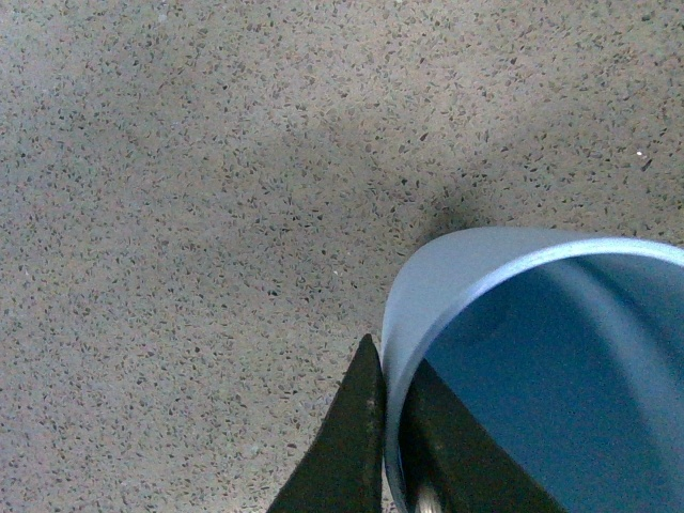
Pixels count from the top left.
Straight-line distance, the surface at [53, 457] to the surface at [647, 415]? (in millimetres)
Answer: 263 millimetres
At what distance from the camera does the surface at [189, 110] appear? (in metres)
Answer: 0.211 metres
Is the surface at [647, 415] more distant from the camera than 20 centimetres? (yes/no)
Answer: no
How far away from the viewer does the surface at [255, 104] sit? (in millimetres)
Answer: 205 millimetres
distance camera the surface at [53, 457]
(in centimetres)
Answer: 22.2 centimetres
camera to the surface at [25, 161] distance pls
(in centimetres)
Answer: 22.7 centimetres
